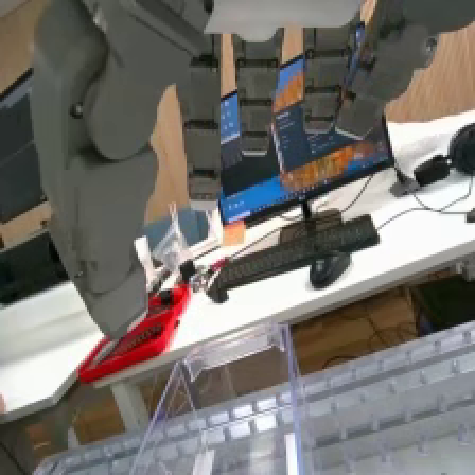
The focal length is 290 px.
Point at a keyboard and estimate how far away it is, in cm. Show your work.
Location: (359, 234)
Edge pixels: (210, 287), (375, 225)
Apparent span = sqrt((375 - 210)^2 + (287 - 225)^2) = 176 px
Real span: about 44.7 cm
Depth = focal length * real span / apparent span = 290 * 44.7 / 176 = 73.7 cm
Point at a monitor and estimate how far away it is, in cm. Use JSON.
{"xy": [300, 166], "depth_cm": 90.9}
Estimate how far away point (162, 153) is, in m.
2.697
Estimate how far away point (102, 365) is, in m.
0.604
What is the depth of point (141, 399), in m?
0.700
